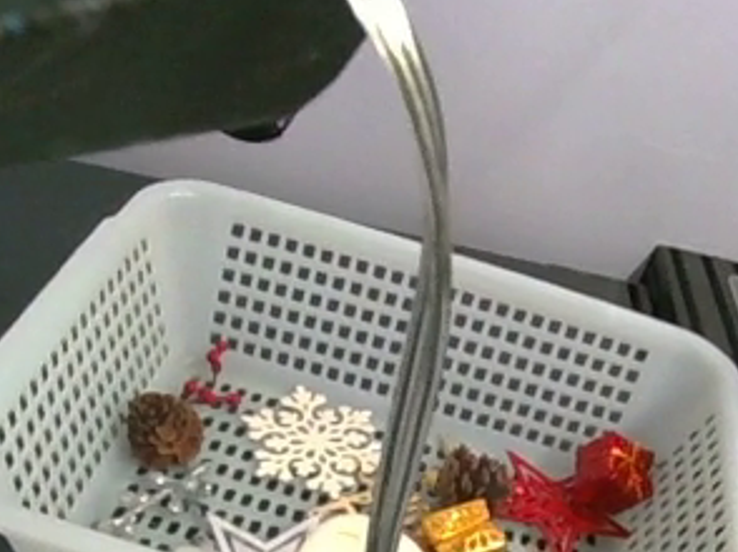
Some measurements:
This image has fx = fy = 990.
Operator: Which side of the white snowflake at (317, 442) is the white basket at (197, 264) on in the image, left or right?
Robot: Left.
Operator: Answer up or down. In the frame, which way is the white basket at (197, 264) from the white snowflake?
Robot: Up.
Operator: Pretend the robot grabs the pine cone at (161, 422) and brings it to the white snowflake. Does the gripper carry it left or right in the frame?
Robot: Right.
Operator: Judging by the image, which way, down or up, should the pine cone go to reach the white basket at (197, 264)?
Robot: Up.
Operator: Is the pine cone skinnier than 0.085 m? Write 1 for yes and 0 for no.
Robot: 1
